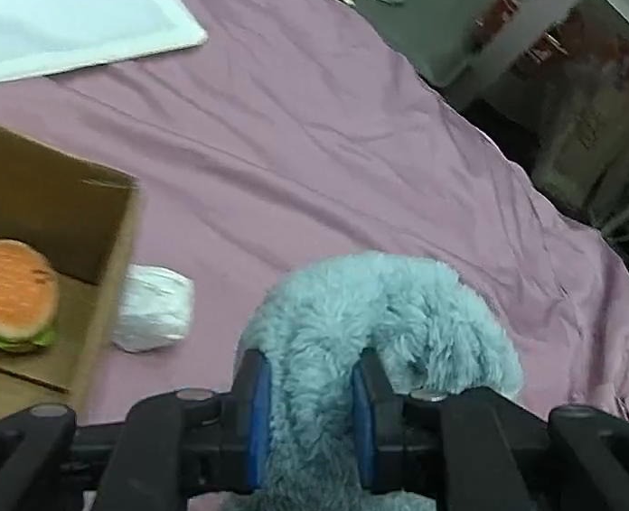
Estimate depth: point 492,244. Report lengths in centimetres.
Approximately 57.4 cm
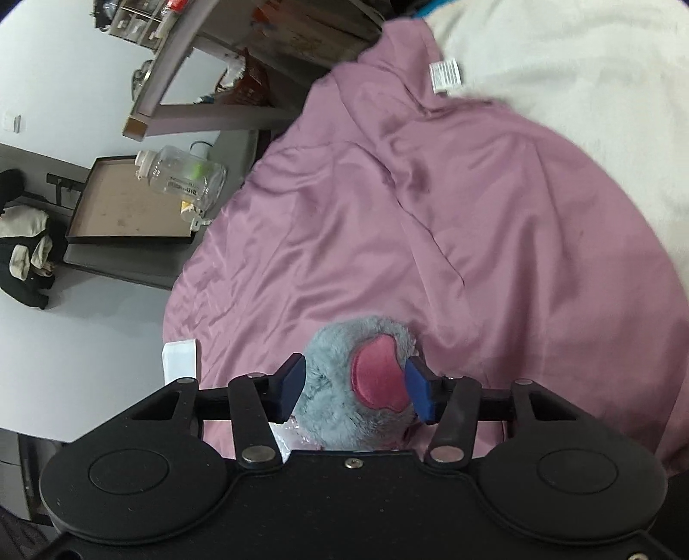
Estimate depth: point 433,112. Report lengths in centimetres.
Approximately 22.7 cm
